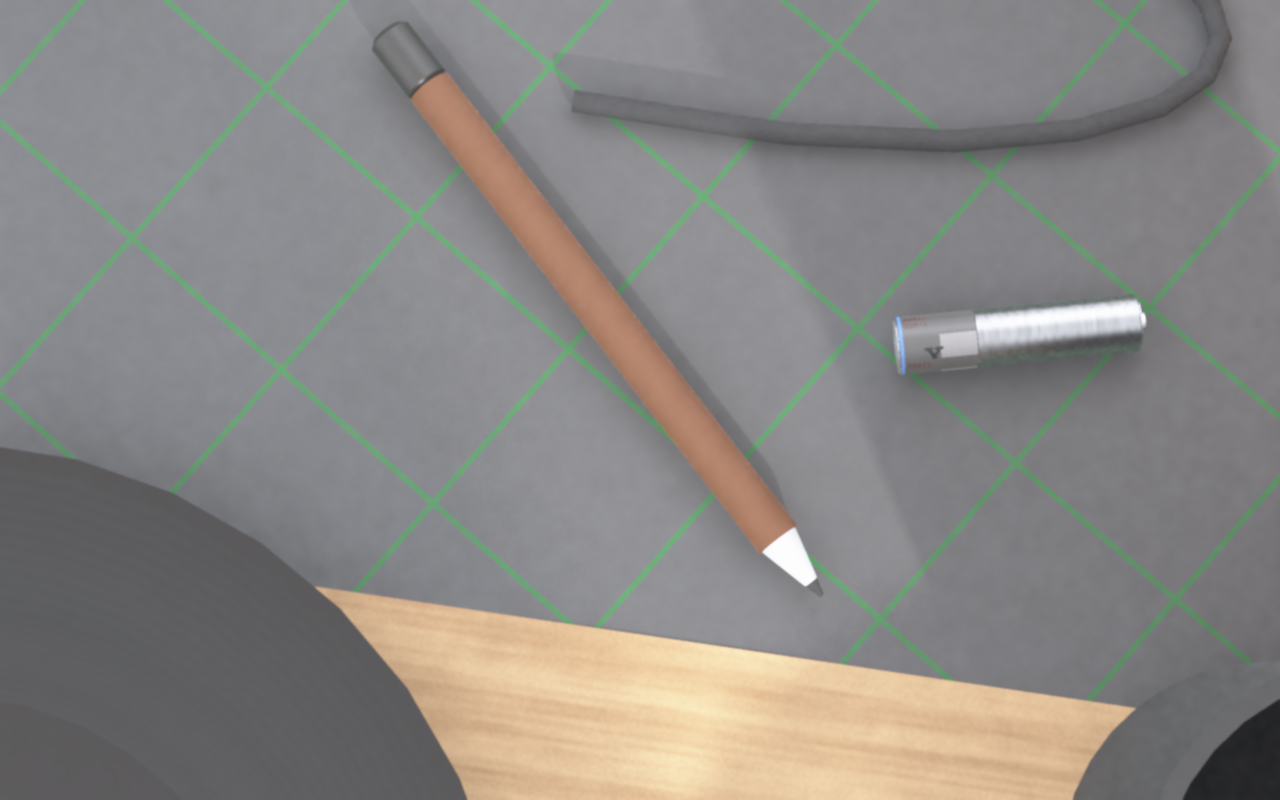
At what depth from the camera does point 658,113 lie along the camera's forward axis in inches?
19.85

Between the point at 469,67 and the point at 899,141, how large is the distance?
3.21 inches

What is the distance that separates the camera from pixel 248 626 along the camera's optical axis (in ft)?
1.60

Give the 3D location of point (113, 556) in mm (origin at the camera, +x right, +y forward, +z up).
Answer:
(-94, 489, -28)

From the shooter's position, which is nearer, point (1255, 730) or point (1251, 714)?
point (1251, 714)

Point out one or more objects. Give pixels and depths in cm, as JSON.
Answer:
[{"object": "pen", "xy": [594, 300], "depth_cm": 49.6}]

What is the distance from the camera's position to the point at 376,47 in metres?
0.51

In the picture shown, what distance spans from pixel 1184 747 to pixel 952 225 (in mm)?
135

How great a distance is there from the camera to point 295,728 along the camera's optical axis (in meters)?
0.49

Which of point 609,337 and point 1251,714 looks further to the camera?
point 609,337

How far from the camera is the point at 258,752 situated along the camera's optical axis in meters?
0.49

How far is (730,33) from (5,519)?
6.29 inches

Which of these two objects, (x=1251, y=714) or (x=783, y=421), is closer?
(x=1251, y=714)

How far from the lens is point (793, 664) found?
49.6cm

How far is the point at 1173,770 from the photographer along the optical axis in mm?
395

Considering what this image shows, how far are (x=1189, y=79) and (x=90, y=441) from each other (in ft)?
0.70

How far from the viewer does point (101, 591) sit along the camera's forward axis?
0.49 metres

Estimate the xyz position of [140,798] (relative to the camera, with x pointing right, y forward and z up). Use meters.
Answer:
(-0.090, 0.494, -0.072)
